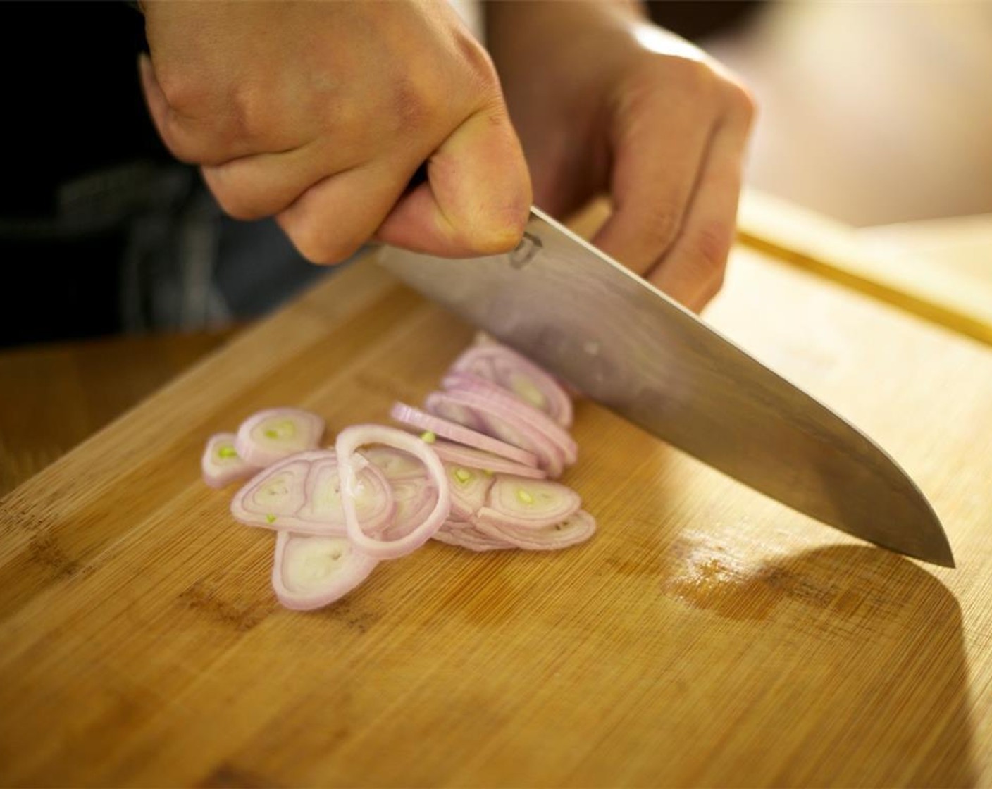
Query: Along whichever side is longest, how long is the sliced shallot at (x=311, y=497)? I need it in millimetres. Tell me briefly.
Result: Roughly 46 mm at its longest.
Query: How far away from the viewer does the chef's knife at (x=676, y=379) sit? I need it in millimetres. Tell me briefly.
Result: About 506 mm.
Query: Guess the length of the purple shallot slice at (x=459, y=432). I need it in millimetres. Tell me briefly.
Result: Around 47 mm long.
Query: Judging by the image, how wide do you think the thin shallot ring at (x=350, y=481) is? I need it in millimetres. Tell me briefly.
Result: Around 31 mm, I'd say.
